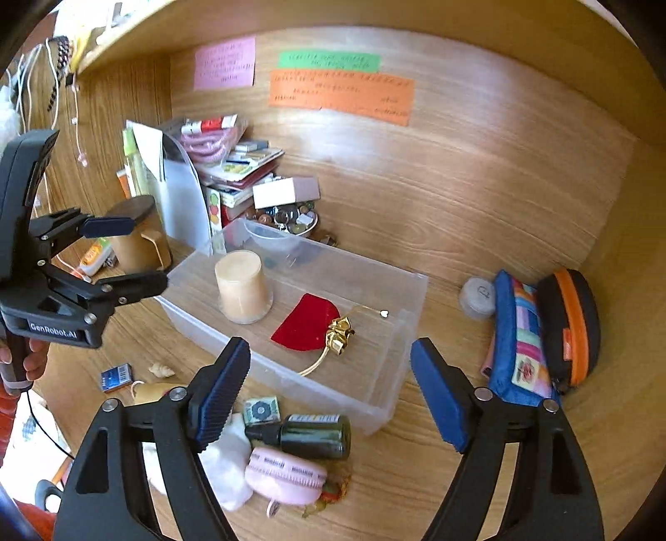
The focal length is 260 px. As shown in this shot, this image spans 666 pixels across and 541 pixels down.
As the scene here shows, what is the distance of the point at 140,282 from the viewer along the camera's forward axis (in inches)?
5.28

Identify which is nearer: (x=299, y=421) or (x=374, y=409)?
(x=374, y=409)

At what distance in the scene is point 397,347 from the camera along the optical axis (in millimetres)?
280

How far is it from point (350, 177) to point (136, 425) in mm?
363

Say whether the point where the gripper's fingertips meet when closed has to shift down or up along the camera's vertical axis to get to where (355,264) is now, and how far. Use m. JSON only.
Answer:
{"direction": "up", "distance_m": 0.051}

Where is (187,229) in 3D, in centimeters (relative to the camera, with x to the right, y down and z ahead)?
(-23.4, -7.8, 37.5)

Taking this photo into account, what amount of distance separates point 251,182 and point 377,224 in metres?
0.195

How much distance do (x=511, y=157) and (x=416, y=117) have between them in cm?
12.9

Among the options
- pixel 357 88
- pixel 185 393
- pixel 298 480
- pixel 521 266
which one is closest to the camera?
pixel 185 393

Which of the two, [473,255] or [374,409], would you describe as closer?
[374,409]

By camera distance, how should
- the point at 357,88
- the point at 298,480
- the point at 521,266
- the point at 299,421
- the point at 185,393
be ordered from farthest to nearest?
1. the point at 521,266
2. the point at 357,88
3. the point at 299,421
4. the point at 298,480
5. the point at 185,393

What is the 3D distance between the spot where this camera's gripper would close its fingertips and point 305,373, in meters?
0.140

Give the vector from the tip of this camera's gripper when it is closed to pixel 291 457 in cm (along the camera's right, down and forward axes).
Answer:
(-2.7, 9.0, 1.7)

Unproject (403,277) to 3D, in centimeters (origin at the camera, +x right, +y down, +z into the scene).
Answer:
(8.2, 0.1, 27.5)

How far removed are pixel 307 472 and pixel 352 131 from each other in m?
0.373

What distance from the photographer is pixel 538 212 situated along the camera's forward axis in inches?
9.78

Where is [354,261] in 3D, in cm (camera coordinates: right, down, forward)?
(2.9, -1.7, 29.0)

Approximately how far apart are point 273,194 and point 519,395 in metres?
0.389

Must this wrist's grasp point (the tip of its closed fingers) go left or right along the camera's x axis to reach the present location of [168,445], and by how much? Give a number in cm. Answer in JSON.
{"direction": "left", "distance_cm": 4.3}

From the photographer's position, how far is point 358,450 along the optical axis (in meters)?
0.201

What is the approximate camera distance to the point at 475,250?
328 mm

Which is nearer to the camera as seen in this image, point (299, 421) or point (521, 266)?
point (299, 421)

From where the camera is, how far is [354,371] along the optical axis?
0.263m

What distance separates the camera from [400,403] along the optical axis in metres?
0.239

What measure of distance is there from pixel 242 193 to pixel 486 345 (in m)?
0.399

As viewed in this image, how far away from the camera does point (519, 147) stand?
21.6cm

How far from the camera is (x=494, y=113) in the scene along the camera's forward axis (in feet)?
0.683
